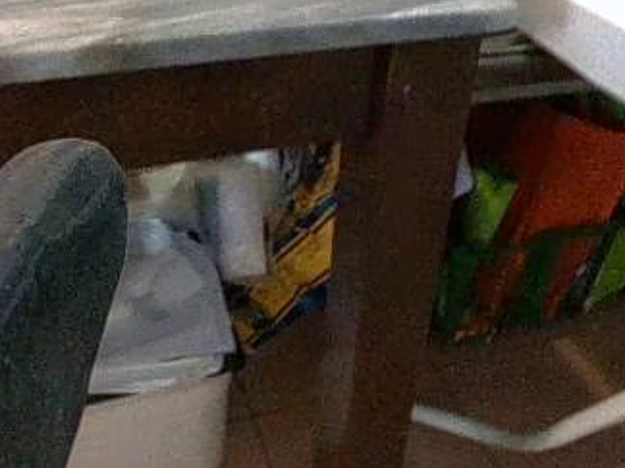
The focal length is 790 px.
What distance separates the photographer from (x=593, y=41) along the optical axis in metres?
0.473

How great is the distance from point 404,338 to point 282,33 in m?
0.304

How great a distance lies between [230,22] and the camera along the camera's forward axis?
0.379 meters

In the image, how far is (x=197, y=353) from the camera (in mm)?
826

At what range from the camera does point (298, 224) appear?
93.0 centimetres

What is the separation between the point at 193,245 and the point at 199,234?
0.028 m

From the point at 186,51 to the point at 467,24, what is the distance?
0.157m

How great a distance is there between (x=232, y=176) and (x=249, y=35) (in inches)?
22.32

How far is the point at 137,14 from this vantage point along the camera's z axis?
1.244 feet

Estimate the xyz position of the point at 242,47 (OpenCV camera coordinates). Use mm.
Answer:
(-34, -91, 376)

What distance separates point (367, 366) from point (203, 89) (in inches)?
11.94

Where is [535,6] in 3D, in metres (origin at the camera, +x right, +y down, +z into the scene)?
(0.152, -0.155, 0.516)

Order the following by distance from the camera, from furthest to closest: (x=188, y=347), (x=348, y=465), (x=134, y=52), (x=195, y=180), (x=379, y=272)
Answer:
(x=195, y=180), (x=188, y=347), (x=348, y=465), (x=379, y=272), (x=134, y=52)

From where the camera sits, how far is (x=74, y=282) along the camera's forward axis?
83mm

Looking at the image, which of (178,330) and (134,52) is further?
(178,330)

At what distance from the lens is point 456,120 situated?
1.562 feet

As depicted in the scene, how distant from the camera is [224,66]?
1.261ft

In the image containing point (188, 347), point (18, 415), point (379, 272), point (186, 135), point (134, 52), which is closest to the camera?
point (18, 415)

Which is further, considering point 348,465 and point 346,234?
point 348,465

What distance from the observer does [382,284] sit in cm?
56.0

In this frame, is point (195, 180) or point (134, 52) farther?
point (195, 180)

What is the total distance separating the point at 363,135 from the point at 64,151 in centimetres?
38.5

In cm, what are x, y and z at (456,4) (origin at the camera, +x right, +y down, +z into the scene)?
(7.9, -12.6, 41.8)
